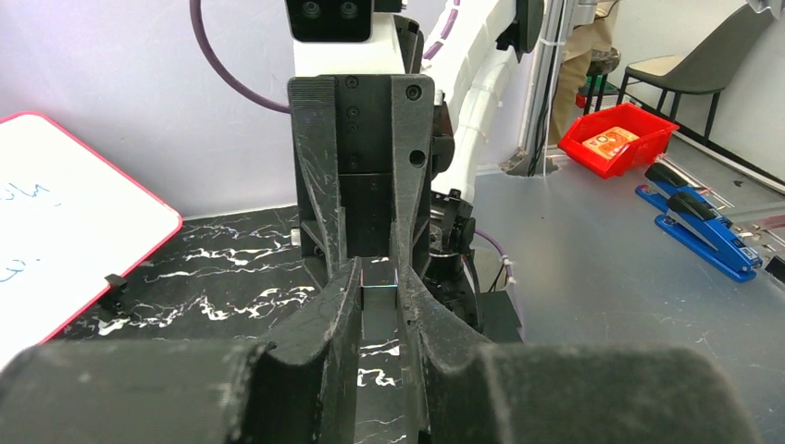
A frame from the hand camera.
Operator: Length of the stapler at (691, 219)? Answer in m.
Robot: 0.224 m
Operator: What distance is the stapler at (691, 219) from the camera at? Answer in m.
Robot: 0.600 m
